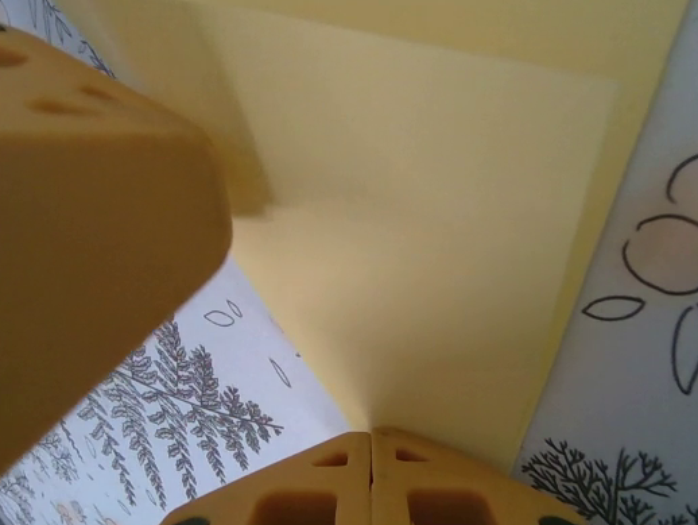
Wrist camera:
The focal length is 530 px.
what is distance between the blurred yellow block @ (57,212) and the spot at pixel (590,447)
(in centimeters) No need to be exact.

7 centimeters

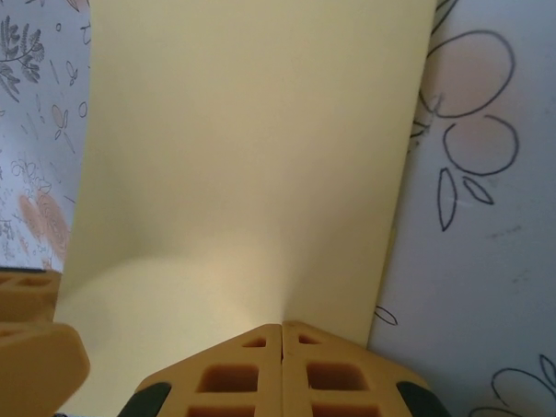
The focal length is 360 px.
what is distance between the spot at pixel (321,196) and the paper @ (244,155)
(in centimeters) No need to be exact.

2 centimeters

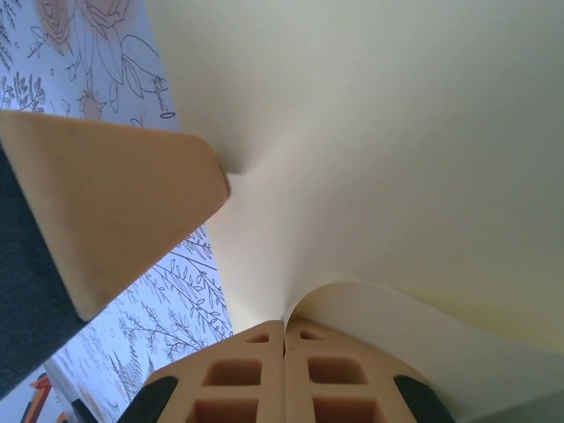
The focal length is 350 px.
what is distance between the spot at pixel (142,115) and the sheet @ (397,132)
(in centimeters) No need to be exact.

8 centimeters

